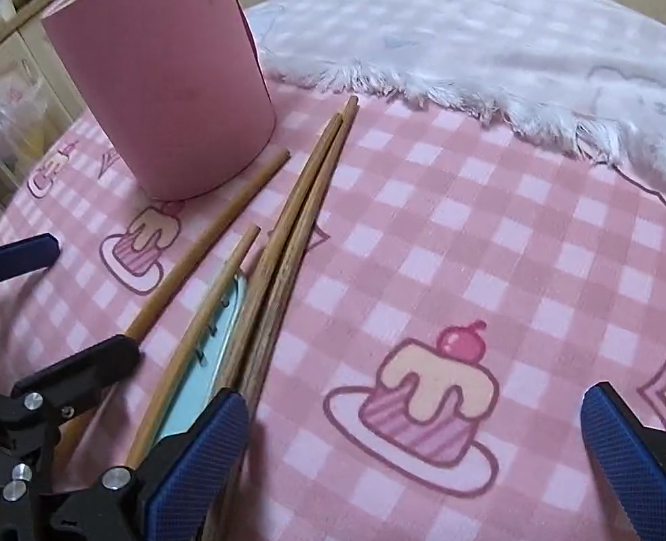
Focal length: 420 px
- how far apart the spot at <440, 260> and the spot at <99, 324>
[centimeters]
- about 14.7 cm
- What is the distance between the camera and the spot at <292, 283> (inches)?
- about 5.9 in
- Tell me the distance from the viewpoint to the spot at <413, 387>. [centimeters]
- about 12.0 cm
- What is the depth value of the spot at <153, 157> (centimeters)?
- about 16.9 cm
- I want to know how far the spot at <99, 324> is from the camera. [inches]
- about 6.5 in
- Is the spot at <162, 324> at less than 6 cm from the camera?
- no
